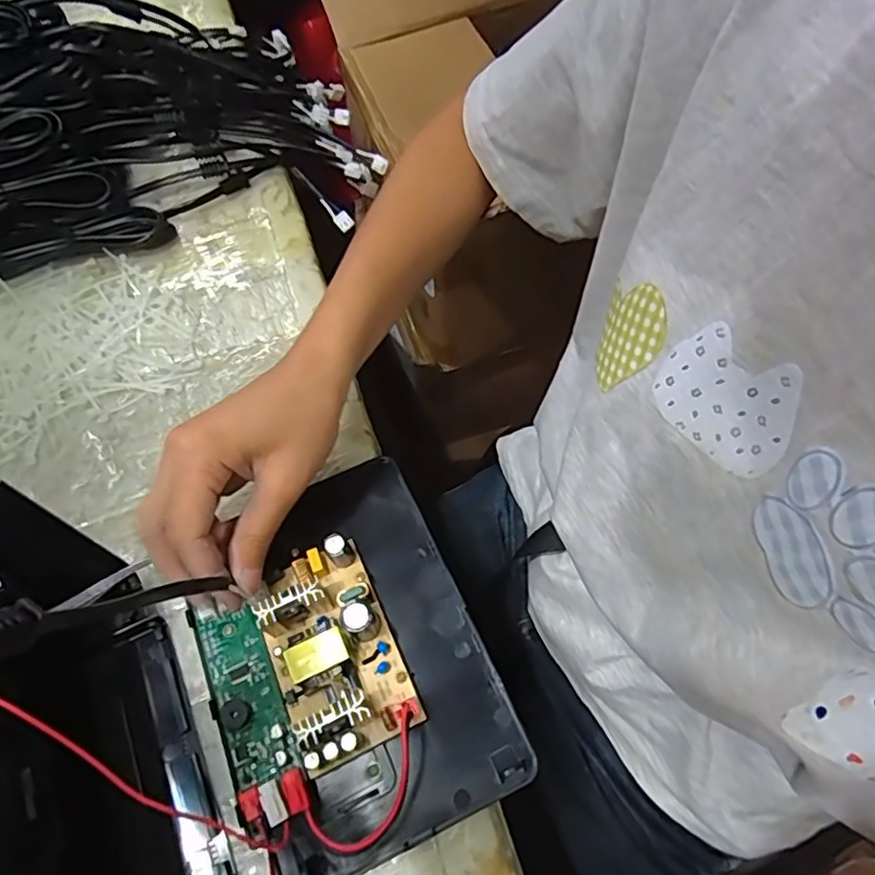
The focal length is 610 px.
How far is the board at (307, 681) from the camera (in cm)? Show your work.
Endpoints: (189, 606), (281, 824)
Real size ~ 11.4 cm
Size in pixels = sqrt((281 - 189)**2 + (824 - 606)**2) = 237 px
Depth = focal length * real size / size in pixels = 610 * 11.4 / 237 = 29.3 cm
